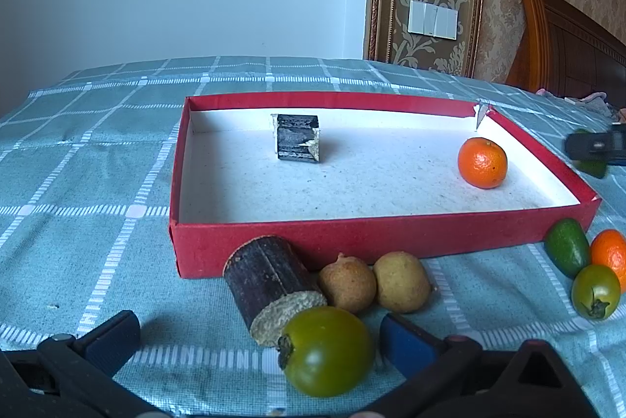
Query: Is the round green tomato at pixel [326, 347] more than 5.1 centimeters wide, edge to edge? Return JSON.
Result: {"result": false}
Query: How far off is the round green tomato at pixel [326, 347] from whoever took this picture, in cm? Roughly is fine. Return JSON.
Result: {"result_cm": 11}
